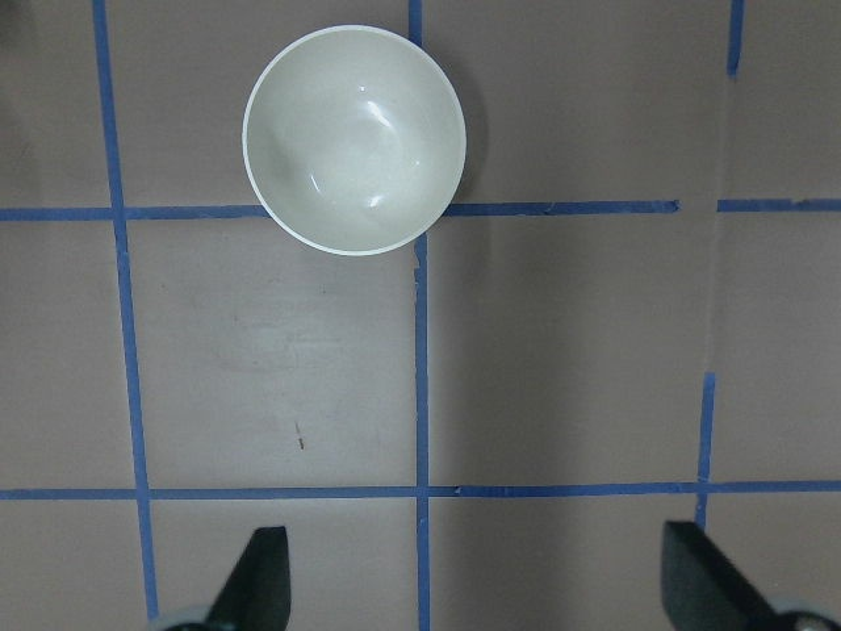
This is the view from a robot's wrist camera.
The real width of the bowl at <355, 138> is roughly 15.4 centimeters.
